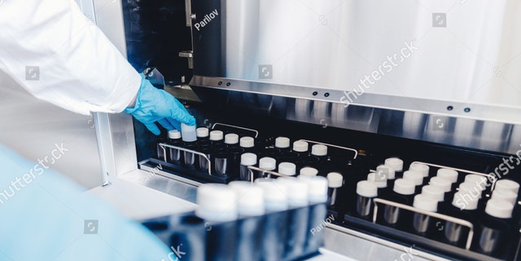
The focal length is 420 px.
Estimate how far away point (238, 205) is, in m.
0.69
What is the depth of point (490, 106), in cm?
73.2
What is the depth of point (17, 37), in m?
0.74
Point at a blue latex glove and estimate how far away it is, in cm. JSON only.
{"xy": [159, 108], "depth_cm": 96.6}
